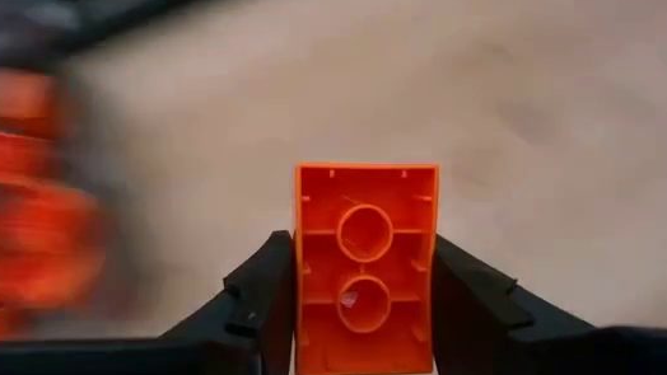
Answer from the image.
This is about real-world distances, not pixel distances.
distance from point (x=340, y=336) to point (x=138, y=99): 9.9 inches
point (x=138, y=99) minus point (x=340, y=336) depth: 7.4 inches
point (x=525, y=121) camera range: 10.5 inches
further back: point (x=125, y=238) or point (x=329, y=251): Point (x=125, y=238)
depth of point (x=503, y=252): 9.5 inches
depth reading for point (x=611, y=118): 10.5 inches
